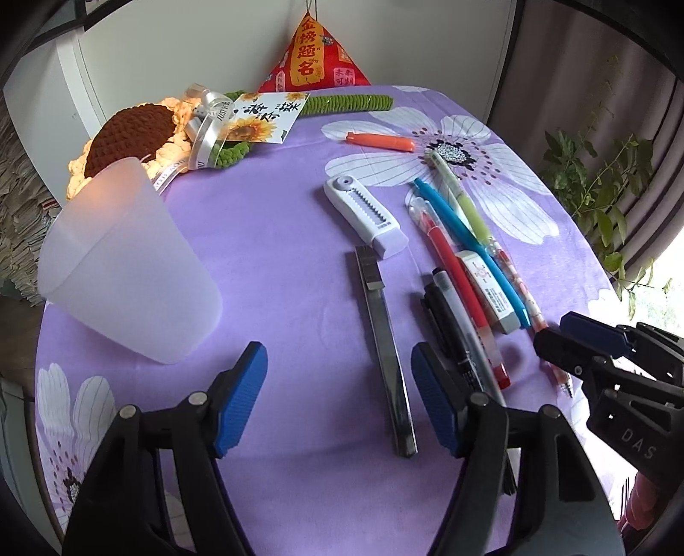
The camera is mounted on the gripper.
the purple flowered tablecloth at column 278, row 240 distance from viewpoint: 18 centimetres.
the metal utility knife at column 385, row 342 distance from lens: 14 centimetres.
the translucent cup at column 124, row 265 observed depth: 7 centimetres.
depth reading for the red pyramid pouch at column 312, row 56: 32 centimetres.
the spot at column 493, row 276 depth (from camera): 15 centimetres.
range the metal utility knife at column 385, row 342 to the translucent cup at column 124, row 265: 13 centimetres.
